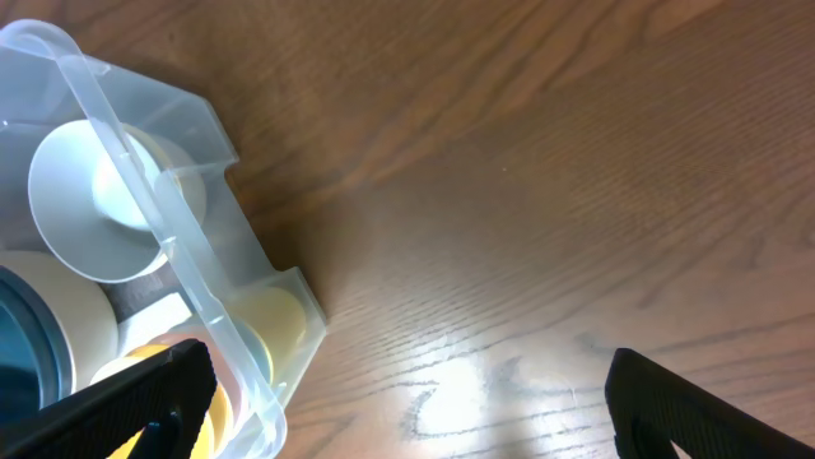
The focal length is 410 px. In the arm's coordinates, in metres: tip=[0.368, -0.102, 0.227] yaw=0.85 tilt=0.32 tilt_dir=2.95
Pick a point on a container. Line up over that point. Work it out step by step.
Container: at (41, 64)
Where the gripper would land: (455, 225)
Gap right in the picture ≈ -0.240 m
Gap up in the picture ≈ 0.105 m
Picture right, in the arm's axes = (cos(yaw), sin(yaw)) = (cos(0.85), sin(0.85)) = (0.660, 0.751)
Picture up, in the arm's axes = (-sin(yaw), cos(yaw)) = (-0.751, 0.660)
Move = gap right × picture right + gap up × picture up = -0.240 × (0.660, 0.751) + 0.105 × (-0.751, 0.660) = (-0.237, -0.111) m
Goal = tip + move = (0.368, -0.102) + (-0.237, -0.111) = (0.131, -0.213) m
Distance to move = √((-0.237)² + (-0.111)²) = 0.262 m
Lined up already (within 0.02 m)? 0.262 ≥ 0.02, so no
